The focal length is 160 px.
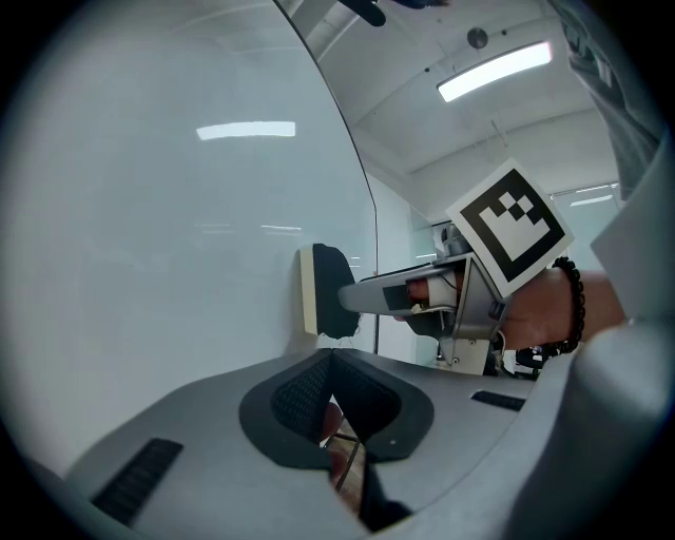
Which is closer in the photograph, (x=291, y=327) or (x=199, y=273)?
(x=199, y=273)

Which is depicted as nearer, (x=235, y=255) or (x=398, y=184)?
(x=235, y=255)

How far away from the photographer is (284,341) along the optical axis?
0.540 feet

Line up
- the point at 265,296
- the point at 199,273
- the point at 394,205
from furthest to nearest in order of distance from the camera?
the point at 394,205
the point at 265,296
the point at 199,273

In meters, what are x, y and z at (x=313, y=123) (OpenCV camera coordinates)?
(-0.043, -0.266, 0.227)

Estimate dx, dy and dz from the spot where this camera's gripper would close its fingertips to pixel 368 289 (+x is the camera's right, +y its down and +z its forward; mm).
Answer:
(22, -35, 40)

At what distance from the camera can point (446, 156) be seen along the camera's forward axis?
2.15 meters

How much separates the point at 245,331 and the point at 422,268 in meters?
0.16

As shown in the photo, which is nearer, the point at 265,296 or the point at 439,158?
the point at 265,296

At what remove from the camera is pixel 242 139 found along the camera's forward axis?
103 mm

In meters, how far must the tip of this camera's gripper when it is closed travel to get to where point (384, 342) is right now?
1.20

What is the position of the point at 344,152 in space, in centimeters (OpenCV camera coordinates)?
(2.0, -34.8, 40.6)

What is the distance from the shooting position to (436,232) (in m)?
2.83

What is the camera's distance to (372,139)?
1.99 metres

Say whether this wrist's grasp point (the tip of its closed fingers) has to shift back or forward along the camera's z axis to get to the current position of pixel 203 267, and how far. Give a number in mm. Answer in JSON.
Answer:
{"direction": "back", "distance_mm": 23}

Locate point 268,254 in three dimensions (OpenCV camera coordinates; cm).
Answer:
(-6.7, -1.5, 14.6)

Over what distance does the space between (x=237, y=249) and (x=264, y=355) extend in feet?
0.34

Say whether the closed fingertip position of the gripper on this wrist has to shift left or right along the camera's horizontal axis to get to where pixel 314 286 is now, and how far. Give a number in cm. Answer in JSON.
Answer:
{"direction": "left", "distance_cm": 3.5}

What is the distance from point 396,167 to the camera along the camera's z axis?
2.40 meters

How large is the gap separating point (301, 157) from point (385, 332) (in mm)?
1230

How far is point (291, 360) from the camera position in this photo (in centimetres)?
8.4

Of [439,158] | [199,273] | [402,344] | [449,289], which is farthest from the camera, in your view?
[439,158]

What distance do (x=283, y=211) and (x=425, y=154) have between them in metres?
3.21

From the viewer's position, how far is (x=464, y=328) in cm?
9.7

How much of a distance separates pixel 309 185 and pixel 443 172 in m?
3.28

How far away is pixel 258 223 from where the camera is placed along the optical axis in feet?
0.44

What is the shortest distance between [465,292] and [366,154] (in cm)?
244.6
